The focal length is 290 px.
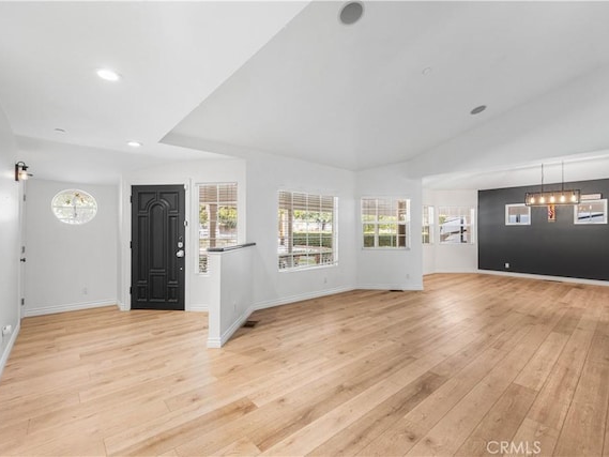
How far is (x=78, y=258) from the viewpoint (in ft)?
16.4

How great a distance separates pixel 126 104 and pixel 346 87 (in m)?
2.30

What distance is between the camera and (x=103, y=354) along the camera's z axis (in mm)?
3088

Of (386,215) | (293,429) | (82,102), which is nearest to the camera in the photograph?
(293,429)

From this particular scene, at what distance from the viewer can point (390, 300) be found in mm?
5399

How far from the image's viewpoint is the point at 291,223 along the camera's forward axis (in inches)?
211

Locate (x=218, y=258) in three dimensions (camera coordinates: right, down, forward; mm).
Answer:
(-988, 345, 3313)

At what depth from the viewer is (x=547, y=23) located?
3045 mm

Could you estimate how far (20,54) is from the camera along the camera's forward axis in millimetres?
1926

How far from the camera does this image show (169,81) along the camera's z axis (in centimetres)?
228

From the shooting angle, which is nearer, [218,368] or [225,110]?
[218,368]

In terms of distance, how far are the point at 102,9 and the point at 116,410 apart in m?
2.61

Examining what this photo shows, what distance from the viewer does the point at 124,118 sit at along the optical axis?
2.97 meters

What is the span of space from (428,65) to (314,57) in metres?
1.44

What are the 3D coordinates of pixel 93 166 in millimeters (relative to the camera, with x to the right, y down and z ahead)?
(-3232, -951, 4386)

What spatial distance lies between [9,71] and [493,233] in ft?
33.1

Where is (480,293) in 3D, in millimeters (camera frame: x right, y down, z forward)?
(3634, 1353, 6017)

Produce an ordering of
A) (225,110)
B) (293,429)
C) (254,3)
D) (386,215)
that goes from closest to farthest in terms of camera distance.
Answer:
(254,3) → (293,429) → (225,110) → (386,215)

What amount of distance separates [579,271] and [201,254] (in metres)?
8.77

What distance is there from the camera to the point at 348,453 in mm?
1719

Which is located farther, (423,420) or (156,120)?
(156,120)

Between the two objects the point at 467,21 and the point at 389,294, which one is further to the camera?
the point at 389,294

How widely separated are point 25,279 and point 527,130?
8.20 m
